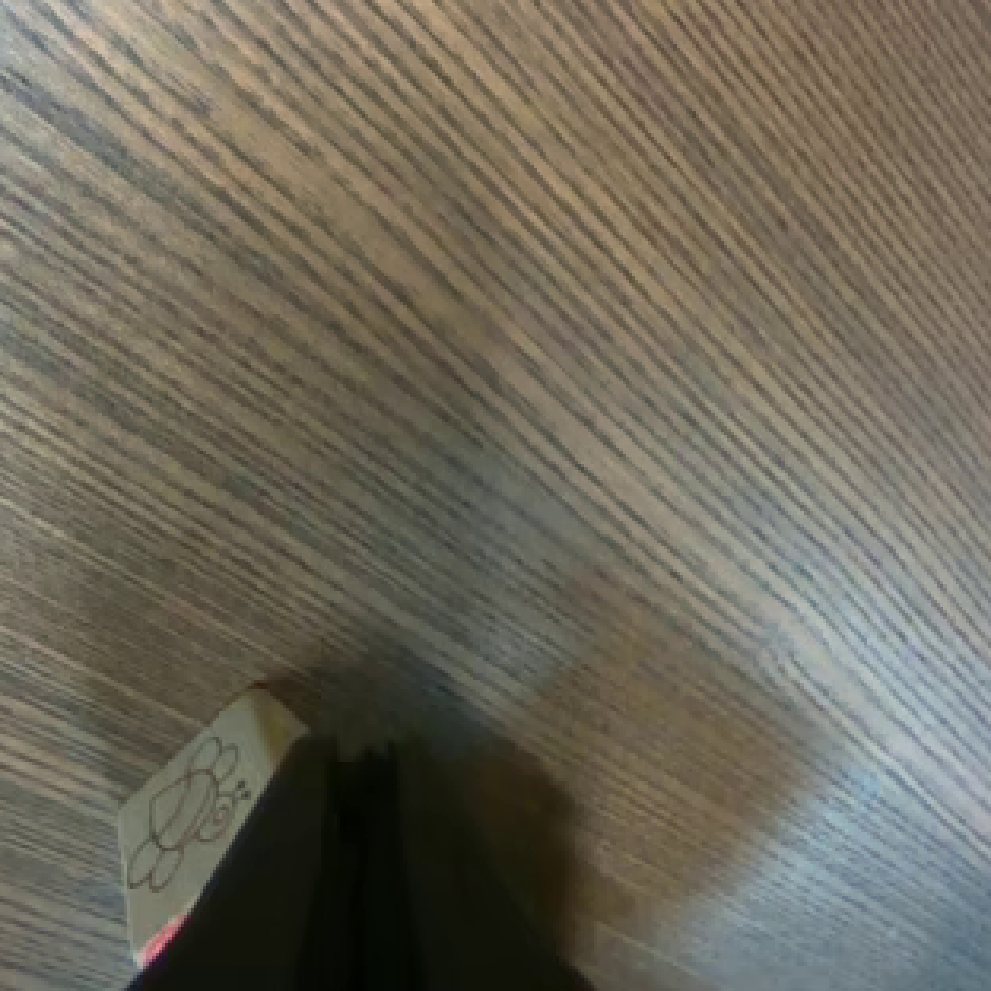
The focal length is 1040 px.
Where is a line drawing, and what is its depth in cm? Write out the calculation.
Location: (201, 821)
Edges: (127, 884), (240, 754)
Size in pixels = √((240 − 127)² + (884 − 754)²) = 172 px
Physical size ≈ 2.4 cm
Distance = focal length × physical size ÷ size in pixels = 1040 × 2.4 ÷ 172 = 14.5 cm
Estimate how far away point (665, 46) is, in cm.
14.6
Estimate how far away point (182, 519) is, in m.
0.146
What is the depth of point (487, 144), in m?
0.142
